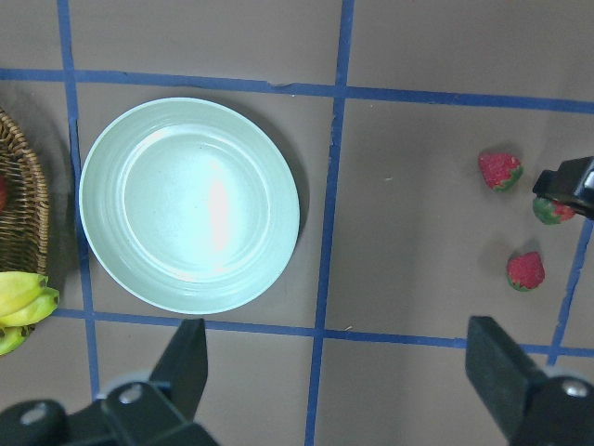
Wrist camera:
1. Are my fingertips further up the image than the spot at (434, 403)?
Yes
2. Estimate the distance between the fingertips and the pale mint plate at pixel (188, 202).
0.274 m
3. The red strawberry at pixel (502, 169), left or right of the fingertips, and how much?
0.147 m right
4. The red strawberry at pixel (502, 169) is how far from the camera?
0.357 m
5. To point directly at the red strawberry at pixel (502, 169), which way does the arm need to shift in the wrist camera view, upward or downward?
Up
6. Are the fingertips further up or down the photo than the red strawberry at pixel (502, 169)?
Down
